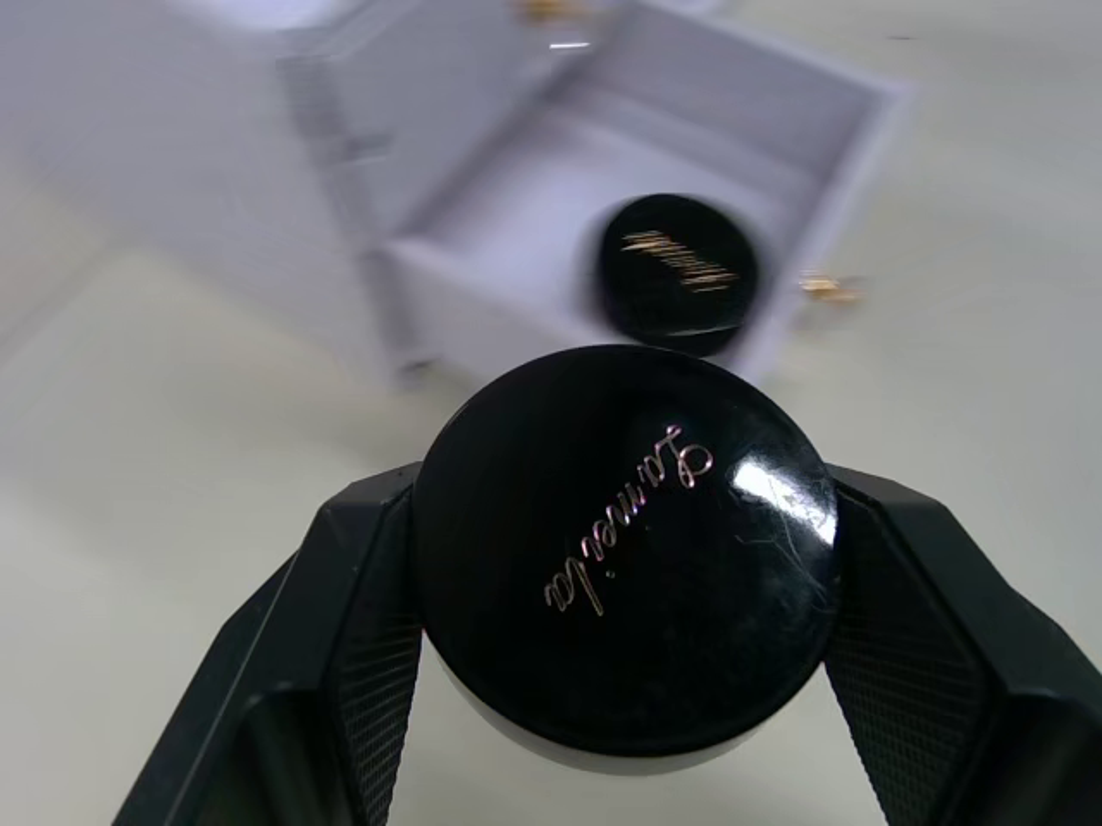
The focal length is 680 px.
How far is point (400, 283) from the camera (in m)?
0.178
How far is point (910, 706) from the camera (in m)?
0.066
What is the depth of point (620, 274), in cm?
18.8
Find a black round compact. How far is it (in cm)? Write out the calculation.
Pixel: (625, 517)
Opposite edges: (414, 551), (835, 551)
Size in pixels = 835 - 414 = 421 px
Physical size ≈ 4.6 cm
Distance from the camera = focal length · physical size / size in pixels = 680 · 4.6 / 421 = 7.4 cm
